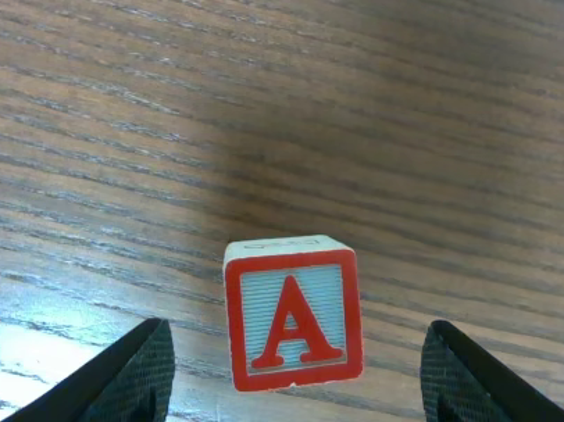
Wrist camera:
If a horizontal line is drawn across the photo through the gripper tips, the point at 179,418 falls below it.
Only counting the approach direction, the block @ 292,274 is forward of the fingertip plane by 0.7 cm.
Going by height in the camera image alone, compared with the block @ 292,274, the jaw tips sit lower.
